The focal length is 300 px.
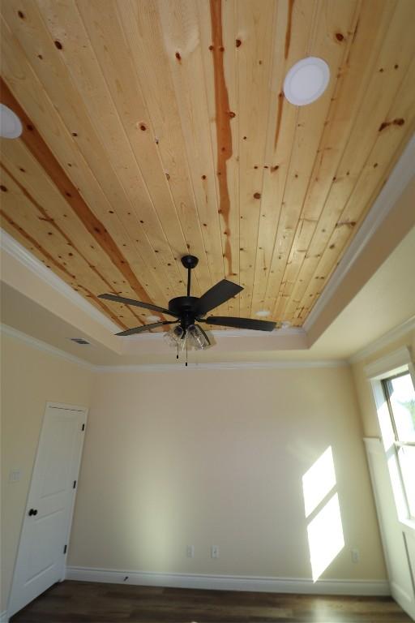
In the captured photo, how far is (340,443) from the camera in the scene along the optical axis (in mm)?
3738

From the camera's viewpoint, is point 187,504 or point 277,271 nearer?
point 277,271

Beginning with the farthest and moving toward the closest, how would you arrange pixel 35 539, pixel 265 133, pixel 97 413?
pixel 97 413 → pixel 35 539 → pixel 265 133

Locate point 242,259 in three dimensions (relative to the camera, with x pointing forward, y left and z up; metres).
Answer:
(2.27, -0.26, 0.39)

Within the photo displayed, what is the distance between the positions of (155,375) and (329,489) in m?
2.59

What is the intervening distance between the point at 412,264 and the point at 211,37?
154cm

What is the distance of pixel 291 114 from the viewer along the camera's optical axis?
125cm

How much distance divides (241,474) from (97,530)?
1911 mm

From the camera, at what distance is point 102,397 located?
170 inches

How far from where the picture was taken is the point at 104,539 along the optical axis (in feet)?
12.2

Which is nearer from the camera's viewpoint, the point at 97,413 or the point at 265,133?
the point at 265,133

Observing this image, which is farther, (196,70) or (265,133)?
(265,133)

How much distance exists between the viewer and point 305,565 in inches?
134

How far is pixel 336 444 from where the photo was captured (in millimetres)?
3740

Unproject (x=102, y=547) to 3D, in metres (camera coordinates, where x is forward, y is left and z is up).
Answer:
(3.68, 1.27, -2.86)

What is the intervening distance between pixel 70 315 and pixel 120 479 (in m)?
2.39

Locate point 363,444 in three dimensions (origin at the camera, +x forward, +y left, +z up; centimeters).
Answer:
(370, -190, -163)

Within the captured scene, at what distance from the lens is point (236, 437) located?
3916mm

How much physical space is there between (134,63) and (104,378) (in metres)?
4.00

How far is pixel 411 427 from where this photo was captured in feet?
9.73

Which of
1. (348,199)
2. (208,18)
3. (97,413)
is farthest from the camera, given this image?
(97,413)

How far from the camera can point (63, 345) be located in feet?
11.3

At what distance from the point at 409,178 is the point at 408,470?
2.93 meters
